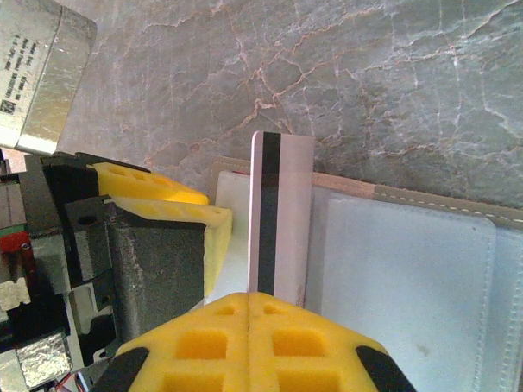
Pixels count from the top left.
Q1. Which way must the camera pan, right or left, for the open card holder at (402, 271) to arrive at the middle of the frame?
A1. right

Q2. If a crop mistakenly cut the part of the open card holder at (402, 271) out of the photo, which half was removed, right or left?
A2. right

